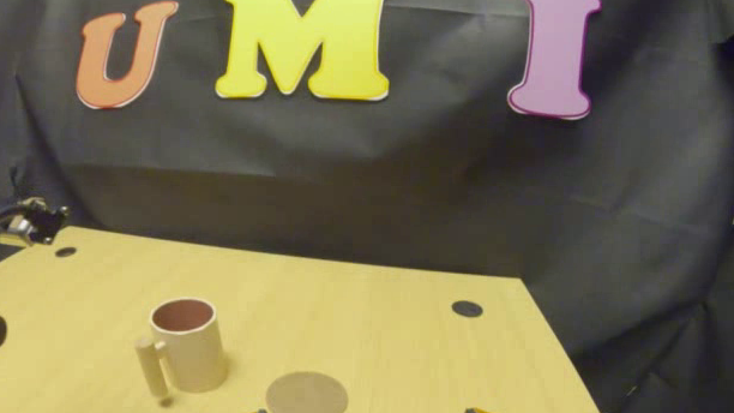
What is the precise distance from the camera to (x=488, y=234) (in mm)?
651

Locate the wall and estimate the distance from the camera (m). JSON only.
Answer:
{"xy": [383, 162], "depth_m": 0.643}

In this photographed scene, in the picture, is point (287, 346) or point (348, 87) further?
point (348, 87)

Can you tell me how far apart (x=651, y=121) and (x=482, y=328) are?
51.0cm

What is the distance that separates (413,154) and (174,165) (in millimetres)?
464

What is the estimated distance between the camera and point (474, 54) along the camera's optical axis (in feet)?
1.848

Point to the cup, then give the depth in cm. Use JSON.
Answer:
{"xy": [186, 345], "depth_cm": 34.4}

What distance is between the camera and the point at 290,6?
591mm

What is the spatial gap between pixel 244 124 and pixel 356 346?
0.472 m

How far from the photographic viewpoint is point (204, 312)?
40.0 cm

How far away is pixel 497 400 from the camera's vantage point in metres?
0.376

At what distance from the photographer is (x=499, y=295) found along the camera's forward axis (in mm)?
621

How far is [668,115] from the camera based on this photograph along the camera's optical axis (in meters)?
0.514

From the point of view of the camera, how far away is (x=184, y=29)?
62.1 cm

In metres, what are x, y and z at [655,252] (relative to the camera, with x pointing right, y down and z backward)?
(0.554, 0.084, -0.579)

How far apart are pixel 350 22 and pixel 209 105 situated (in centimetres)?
30.8

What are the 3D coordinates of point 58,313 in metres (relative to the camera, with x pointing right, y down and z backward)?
(-0.547, 0.193, -0.483)

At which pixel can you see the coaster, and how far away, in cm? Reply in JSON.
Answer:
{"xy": [307, 397], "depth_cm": 37.4}

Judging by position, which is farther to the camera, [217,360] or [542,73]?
[542,73]
